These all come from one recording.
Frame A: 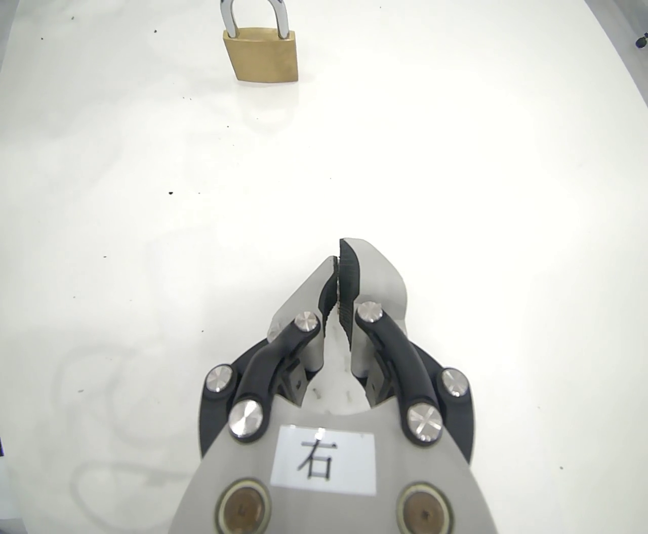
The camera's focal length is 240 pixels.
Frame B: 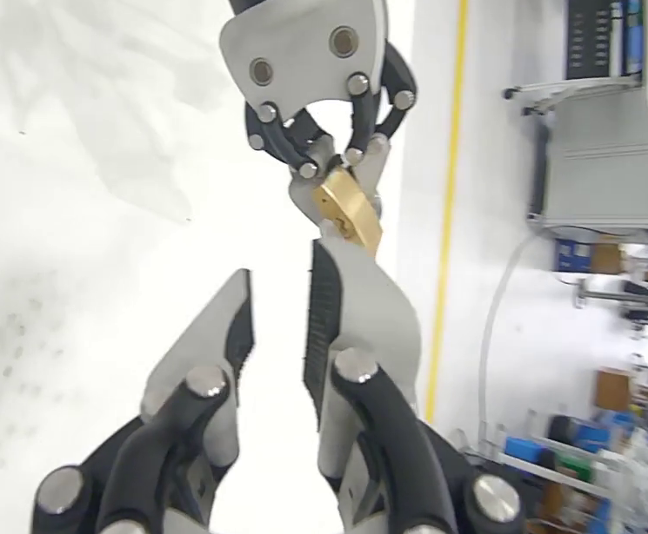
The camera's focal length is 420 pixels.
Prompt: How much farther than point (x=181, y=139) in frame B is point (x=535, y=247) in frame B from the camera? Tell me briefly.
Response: Just about 2.990 m.

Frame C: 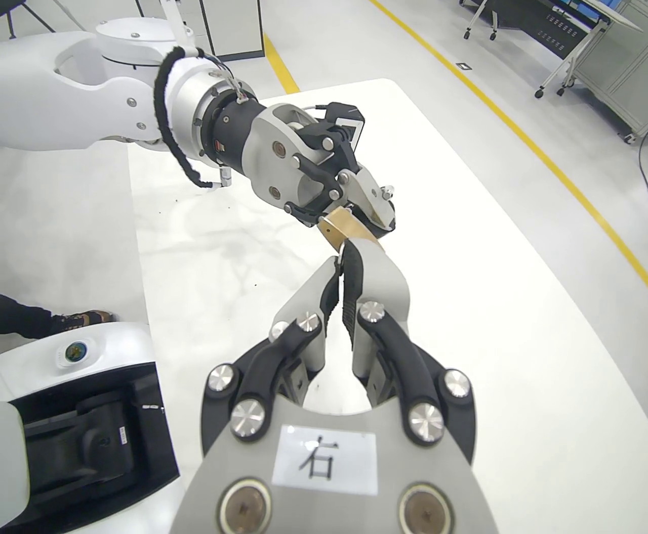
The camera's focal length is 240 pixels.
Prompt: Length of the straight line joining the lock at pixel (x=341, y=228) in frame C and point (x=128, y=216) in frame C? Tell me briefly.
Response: About 1.590 m apart.

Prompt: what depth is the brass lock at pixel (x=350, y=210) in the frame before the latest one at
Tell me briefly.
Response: 0.193 m.

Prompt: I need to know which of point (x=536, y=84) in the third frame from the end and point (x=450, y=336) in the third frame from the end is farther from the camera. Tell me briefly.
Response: Point (x=536, y=84) in the third frame from the end, by depth.

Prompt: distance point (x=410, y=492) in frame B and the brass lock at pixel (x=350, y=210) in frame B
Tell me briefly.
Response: Straight line: 0.140 m.

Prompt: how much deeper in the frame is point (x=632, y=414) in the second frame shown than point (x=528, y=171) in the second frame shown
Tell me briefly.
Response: The gap is 1.603 m.

